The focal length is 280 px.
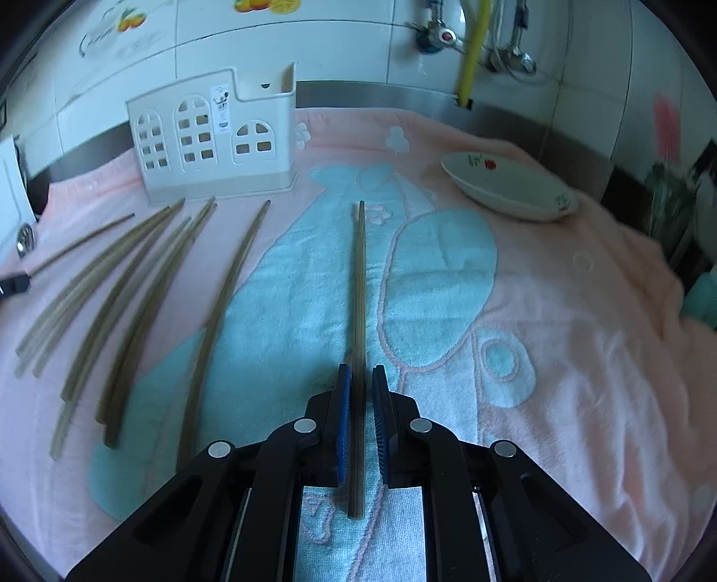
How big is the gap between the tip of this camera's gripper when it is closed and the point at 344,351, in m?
0.02

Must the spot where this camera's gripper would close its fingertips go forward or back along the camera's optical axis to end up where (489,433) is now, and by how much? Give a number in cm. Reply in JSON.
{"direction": "back", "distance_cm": 1.9}

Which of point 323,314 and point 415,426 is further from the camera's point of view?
point 323,314

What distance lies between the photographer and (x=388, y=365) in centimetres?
13.5

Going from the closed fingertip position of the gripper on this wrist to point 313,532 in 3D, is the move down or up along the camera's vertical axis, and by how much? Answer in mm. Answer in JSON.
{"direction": "down", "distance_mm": 53}

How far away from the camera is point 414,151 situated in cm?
35.4

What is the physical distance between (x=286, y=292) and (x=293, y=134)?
19.1cm

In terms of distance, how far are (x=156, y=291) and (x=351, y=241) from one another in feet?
0.49

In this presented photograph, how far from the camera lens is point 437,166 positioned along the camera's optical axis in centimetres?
32.9

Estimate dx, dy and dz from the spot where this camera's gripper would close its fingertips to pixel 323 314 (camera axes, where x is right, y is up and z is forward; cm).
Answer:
(-2.0, 3.1, 2.6)

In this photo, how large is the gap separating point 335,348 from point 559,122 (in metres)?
0.56

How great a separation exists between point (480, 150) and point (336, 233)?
0.967 feet

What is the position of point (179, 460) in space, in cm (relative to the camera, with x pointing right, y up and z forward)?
(-8.0, -7.0, 9.1)

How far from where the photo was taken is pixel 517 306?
16.7cm

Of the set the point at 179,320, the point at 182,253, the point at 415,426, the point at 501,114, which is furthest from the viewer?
the point at 501,114

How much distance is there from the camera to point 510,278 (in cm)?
18.6

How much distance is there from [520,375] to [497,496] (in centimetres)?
10.4

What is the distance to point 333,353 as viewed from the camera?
0.452 ft

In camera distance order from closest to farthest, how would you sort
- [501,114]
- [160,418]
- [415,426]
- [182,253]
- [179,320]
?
[415,426], [160,418], [179,320], [182,253], [501,114]

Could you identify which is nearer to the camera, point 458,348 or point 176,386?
point 176,386

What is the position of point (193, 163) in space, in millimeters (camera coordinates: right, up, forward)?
(-170, 147, 222)

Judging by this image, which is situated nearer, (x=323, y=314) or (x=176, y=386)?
(x=176, y=386)

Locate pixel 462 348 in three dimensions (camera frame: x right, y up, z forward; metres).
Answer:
(0.058, -0.024, 0.144)

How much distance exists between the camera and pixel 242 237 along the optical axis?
0.20 metres

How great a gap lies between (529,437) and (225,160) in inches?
12.87

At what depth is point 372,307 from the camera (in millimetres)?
160

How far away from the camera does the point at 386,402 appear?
87 mm
